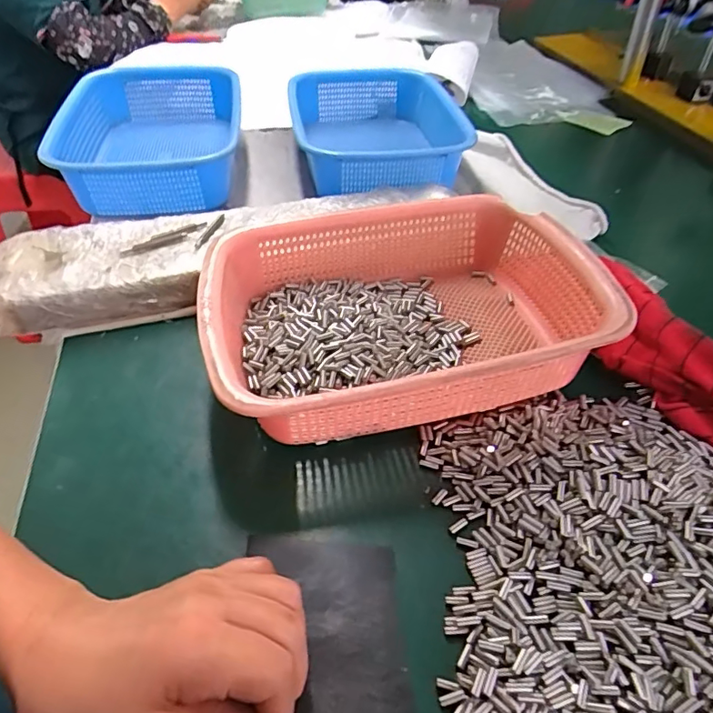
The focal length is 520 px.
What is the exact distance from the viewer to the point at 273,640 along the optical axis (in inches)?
9.47

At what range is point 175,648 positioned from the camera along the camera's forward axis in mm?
222

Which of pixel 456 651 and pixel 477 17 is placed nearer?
pixel 456 651

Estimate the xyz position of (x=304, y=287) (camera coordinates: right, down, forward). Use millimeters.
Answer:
(-48, -63, 482)

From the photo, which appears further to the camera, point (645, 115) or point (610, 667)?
point (645, 115)

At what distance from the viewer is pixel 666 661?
0.27 meters

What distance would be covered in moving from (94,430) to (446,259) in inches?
13.57

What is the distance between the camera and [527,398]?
0.39m

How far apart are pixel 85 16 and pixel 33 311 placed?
79.7 cm

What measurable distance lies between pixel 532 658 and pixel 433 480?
0.389 ft

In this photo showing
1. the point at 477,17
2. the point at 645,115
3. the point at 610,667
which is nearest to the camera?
the point at 610,667

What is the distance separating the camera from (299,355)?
387mm

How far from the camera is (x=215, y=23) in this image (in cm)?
118.1

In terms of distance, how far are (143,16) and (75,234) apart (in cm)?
75.9

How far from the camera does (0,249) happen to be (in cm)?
46.5

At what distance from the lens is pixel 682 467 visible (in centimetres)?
34.3

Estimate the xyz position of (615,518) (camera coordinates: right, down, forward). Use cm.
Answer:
(15.8, 9.9, 31.9)

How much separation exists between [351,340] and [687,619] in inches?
10.44

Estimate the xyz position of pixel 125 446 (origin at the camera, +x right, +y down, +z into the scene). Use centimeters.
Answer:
(-16.4, 6.4, 37.1)

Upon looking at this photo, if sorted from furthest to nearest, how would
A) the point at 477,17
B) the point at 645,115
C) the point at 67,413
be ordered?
1. the point at 477,17
2. the point at 645,115
3. the point at 67,413

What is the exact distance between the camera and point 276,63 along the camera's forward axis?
100.8 centimetres
